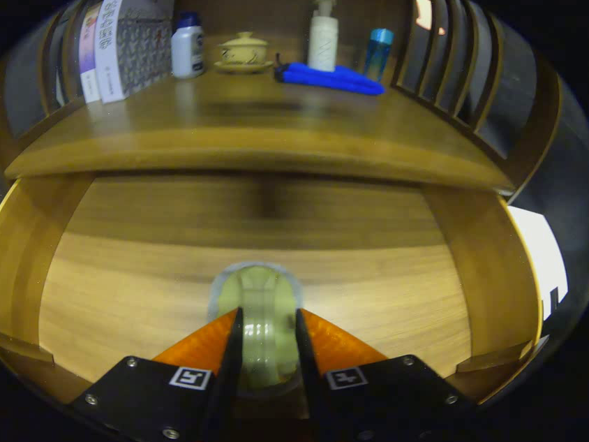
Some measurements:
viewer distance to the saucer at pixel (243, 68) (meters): 0.24
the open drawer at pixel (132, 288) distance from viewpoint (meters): 0.15
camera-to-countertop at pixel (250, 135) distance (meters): 0.12
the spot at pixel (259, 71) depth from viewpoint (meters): 0.26
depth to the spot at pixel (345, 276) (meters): 0.19
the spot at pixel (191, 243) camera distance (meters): 0.18
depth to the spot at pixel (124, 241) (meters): 0.17
